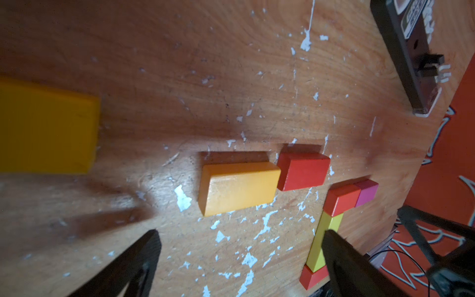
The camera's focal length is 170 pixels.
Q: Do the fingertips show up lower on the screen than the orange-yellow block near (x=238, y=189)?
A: Yes.
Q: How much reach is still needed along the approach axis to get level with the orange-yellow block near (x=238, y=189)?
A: It's 0.026 meters.
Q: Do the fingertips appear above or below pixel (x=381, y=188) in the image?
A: In the image, the fingertips are below pixel (x=381, y=188).
